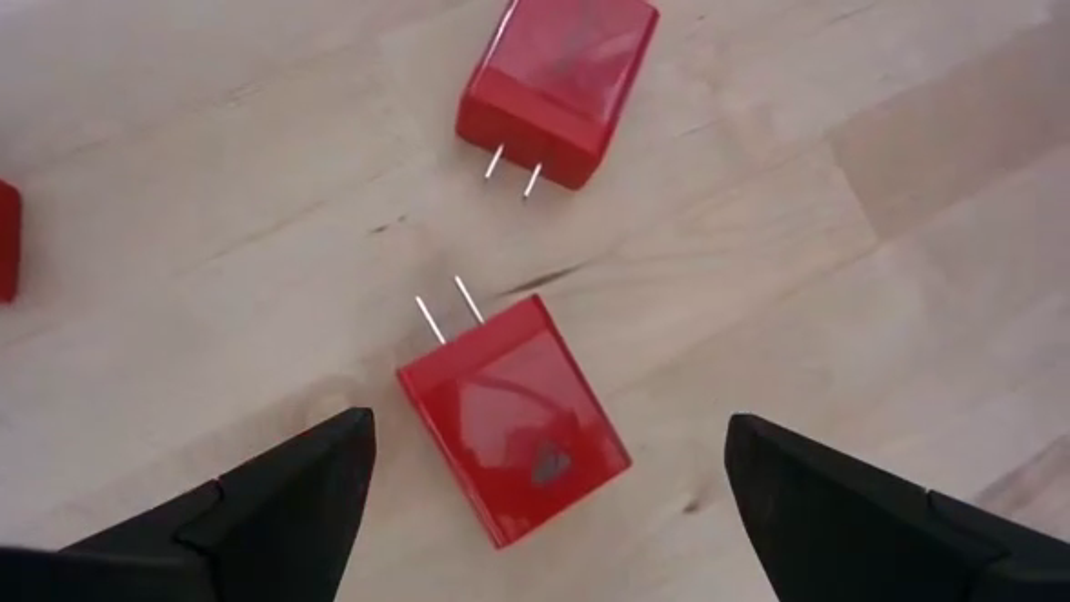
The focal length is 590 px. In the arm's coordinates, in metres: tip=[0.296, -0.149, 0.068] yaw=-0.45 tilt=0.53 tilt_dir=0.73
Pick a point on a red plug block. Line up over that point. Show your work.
Red plug block: at (512, 419)
Where the gripper would land: (491, 429)
Error right in the picture ~ 0.005 m
Error up in the picture ~ 0.004 m
Picture right, in the arm's axes = (cos(yaw), sin(yaw)) = (cos(-0.45), sin(-0.45)) = (0.900, -0.435)
Picture up, in the arm's axes = (-sin(yaw), cos(yaw)) = (0.435, 0.900)
Move = error right * picture right + error up * picture up = 0.005 * (0.900, -0.435) + 0.004 * (0.435, 0.900) = (0.006, 0.001) m
Goal = tip + move = (0.296, -0.149) + (0.006, 0.001) = (0.302, -0.148) m
Distance to move = sqrt(0.006**2 + 0.001**2) = 0.006 m
Lined up before the move (within 0.02 m)? 0.006 < 0.02, so yes
